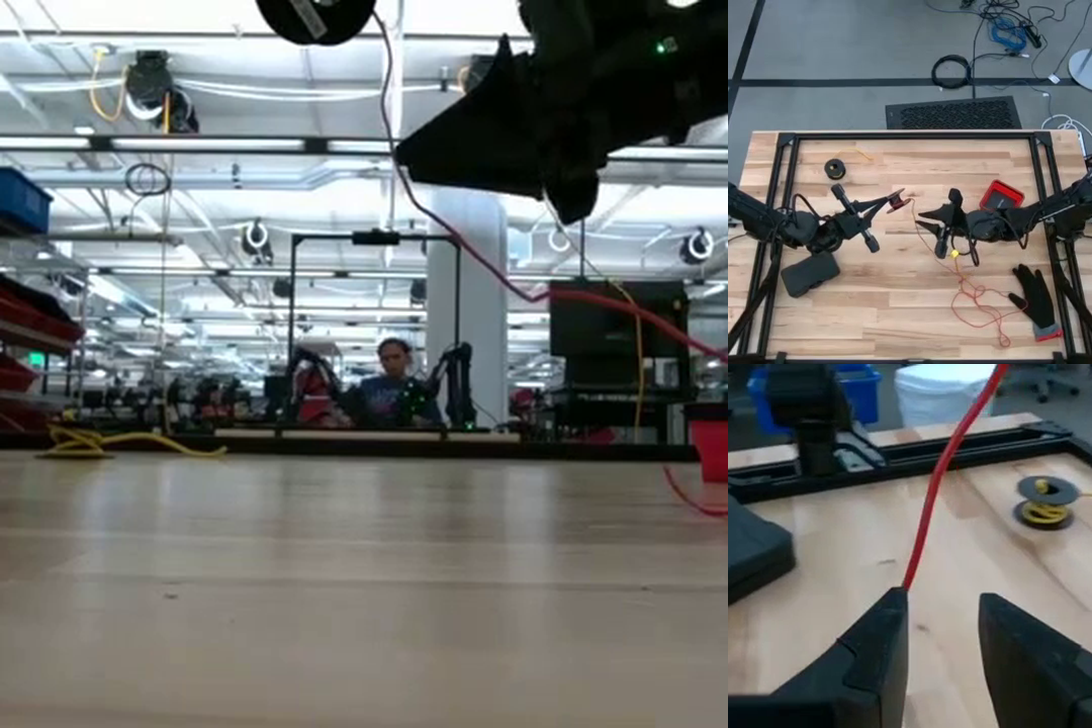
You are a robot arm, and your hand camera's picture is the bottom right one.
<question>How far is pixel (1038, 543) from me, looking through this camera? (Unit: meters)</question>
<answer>From where the picture was taken, pixel (1038, 543) is about 0.44 m away.</answer>
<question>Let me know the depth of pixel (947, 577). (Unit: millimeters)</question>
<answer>From where the picture was taken, pixel (947, 577) is about 402 mm away.</answer>
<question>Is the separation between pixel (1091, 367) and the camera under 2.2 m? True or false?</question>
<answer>False.</answer>
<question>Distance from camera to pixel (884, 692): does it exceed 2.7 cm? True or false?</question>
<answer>True.</answer>
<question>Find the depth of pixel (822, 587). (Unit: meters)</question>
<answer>Pixel (822, 587) is at a depth of 0.39 m.</answer>
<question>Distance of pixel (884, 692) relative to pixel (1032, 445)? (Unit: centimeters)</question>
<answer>Pixel (1032, 445) and pixel (884, 692) are 60 cm apart.</answer>
